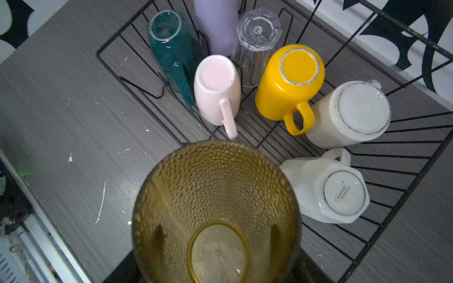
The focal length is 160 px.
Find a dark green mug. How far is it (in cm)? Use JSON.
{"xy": [175, 48], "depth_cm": 22.2}
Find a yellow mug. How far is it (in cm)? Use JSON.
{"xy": [295, 72], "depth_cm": 21.0}
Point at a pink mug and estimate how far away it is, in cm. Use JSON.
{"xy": [217, 81], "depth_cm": 21.0}
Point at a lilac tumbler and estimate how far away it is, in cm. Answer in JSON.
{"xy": [217, 17], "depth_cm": 24.8}
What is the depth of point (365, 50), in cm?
34.5
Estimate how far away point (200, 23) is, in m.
0.272
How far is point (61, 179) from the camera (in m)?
0.342
